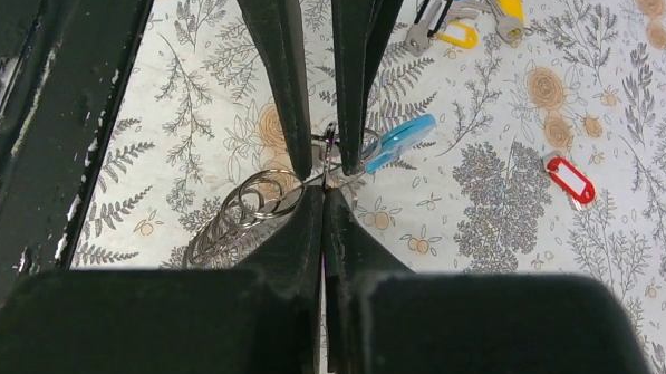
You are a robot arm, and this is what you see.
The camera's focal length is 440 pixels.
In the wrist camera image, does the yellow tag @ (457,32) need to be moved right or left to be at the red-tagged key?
right
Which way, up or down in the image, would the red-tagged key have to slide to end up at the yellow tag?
up
